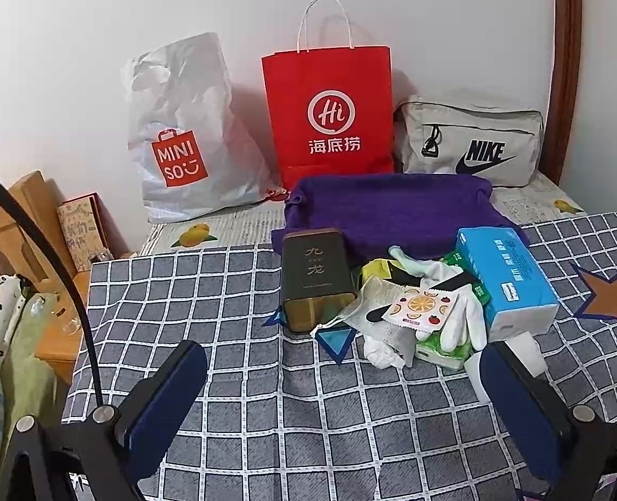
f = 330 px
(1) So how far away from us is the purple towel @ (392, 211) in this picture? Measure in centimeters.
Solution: Around 55.7 cm.
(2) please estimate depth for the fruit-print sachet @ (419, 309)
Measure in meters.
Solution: 0.326 m or so.
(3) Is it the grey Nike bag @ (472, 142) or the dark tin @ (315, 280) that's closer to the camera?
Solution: The dark tin is in front.
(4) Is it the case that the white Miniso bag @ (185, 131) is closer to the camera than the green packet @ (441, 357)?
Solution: No
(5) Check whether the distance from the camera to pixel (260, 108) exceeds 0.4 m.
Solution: Yes
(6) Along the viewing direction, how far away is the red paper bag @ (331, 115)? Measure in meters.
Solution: 0.564 m or so.
